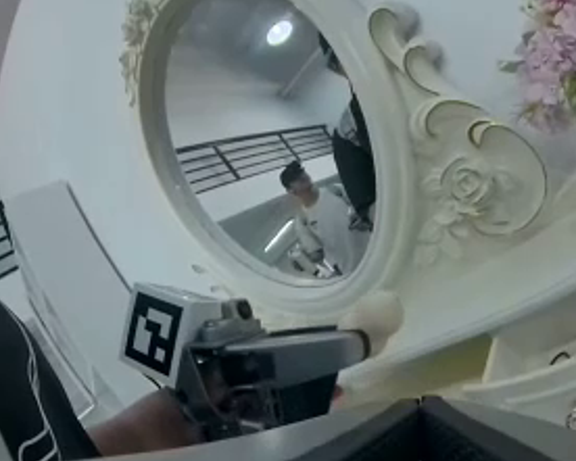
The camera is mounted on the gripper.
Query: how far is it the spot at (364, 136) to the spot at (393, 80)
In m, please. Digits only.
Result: 0.103
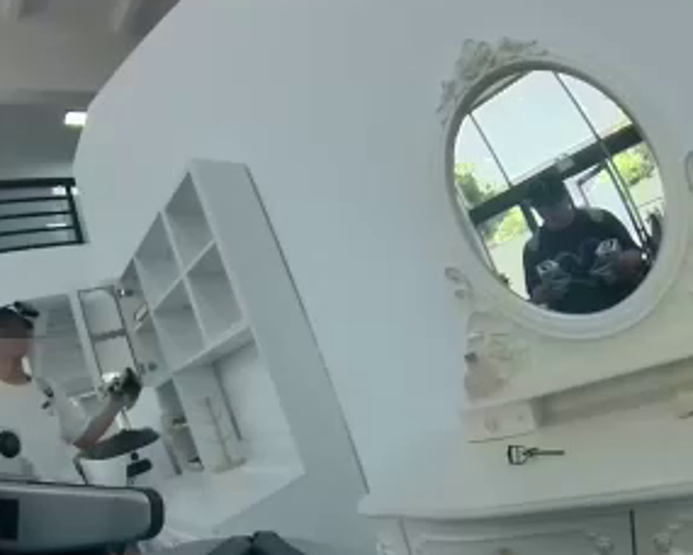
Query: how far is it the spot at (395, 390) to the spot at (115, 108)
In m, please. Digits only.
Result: 2.724
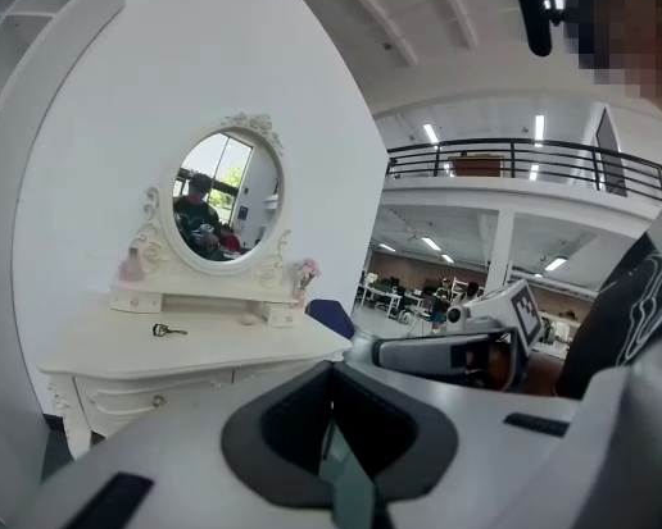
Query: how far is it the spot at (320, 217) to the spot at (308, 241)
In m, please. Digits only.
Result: 0.163
